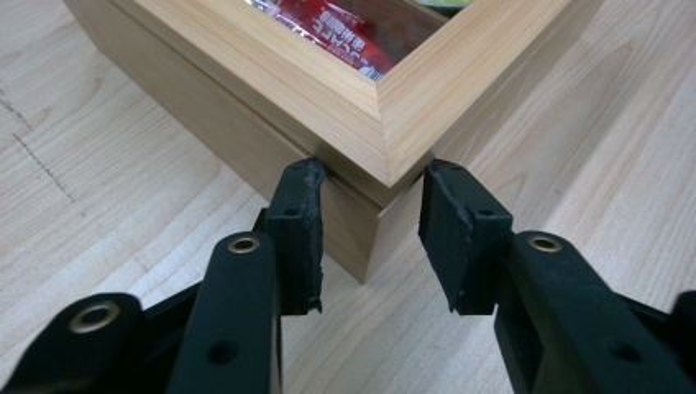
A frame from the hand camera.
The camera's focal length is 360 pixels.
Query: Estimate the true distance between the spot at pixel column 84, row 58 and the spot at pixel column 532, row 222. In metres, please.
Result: 0.282 m
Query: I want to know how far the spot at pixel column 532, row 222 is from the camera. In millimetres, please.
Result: 178 mm
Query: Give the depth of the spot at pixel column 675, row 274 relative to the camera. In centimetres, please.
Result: 16.7 cm
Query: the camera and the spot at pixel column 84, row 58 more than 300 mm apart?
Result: no
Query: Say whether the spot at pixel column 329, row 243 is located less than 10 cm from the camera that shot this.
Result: no
